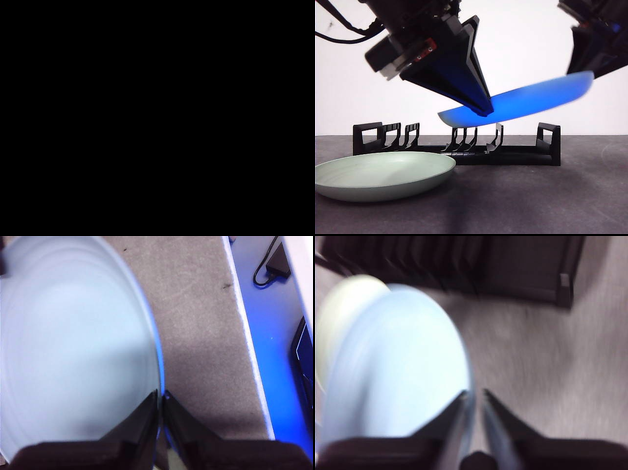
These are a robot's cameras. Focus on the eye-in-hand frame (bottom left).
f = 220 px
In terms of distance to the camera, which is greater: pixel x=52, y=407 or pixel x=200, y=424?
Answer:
pixel x=52, y=407
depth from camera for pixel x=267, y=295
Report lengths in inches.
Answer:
35.3
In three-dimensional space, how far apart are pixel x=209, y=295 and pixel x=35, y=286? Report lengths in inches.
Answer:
6.4
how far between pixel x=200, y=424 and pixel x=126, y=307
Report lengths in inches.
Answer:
3.8
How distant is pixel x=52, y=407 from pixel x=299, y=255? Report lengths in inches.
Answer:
9.8
